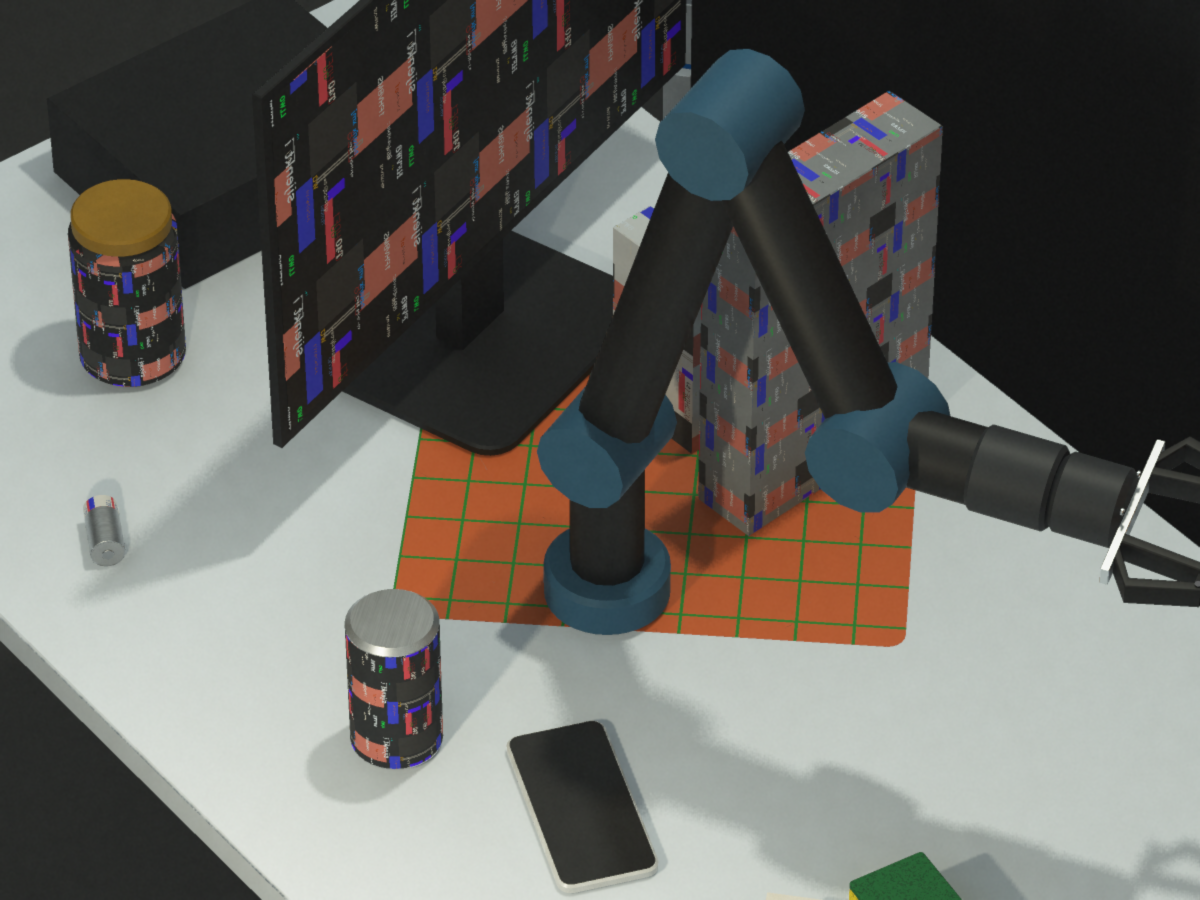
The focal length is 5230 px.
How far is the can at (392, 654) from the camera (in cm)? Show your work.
Real size: about 13.2 cm
Opposite edges: (390, 589), (397, 769)
Apparent size = sqrt((397 - 390)^2 + (769 - 589)^2) = 180 px
Distance = focal length * real size / apparent size = 5230 * 13.2 / 180 = 383.5 cm
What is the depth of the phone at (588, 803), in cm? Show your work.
Real size: about 7.4 cm
Opposite edges: (534, 824), (629, 788)
Apparent size = sqrt((629 - 534)^2 + (824 - 788)^2) = 102 px
Distance = focal length * real size / apparent size = 5230 * 7.4 / 102 = 379.4 cm
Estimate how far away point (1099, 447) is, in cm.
444.3
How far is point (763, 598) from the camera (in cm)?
381.8
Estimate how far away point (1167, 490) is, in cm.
347.0
